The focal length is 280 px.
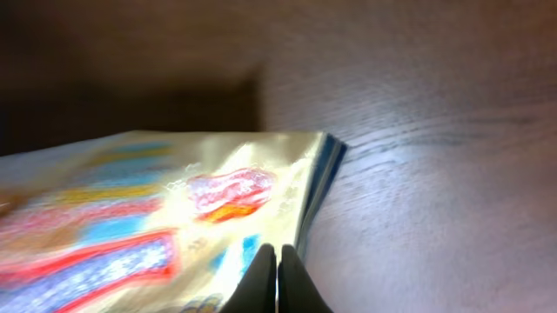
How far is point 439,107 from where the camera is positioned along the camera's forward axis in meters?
0.175

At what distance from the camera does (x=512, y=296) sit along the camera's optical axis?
10.88 inches

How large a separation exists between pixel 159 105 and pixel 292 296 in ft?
0.394

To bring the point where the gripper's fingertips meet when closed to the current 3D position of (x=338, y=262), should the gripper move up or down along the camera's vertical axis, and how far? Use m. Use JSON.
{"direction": "down", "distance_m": 0.047}

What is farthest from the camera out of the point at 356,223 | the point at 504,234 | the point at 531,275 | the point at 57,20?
the point at 531,275

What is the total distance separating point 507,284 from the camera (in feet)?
0.874

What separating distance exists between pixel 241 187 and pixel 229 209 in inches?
0.58

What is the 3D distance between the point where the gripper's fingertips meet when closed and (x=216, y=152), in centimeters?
6.7

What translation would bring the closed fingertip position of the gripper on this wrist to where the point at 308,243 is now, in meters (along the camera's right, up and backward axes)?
(0.023, -0.028, -0.107)

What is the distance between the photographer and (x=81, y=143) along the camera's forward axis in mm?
143

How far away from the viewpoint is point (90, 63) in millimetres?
132

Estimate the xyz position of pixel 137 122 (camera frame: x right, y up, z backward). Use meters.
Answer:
(-0.072, 0.017, -0.147)

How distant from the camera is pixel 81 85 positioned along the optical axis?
0.445 ft

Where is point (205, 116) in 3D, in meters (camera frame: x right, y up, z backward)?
(-0.038, 0.021, -0.152)

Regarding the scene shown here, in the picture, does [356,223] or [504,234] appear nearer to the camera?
[356,223]

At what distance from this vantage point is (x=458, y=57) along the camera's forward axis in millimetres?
164

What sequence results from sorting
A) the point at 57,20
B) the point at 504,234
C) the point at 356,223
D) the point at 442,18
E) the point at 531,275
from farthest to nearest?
the point at 531,275 → the point at 504,234 → the point at 356,223 → the point at 442,18 → the point at 57,20

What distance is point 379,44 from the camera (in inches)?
6.01

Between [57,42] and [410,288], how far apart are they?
0.297 metres

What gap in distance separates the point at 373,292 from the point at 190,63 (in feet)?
0.744

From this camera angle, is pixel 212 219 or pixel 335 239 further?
pixel 335 239

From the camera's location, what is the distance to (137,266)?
0.522ft

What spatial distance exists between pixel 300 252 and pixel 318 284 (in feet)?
0.139

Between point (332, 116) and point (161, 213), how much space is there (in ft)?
0.357

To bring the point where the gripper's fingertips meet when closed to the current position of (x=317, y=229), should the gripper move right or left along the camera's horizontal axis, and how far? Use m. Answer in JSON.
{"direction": "right", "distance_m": 0.029}

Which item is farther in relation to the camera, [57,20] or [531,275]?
[531,275]

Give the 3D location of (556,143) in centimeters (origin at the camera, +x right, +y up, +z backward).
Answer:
(20.3, 0.9, -20.3)
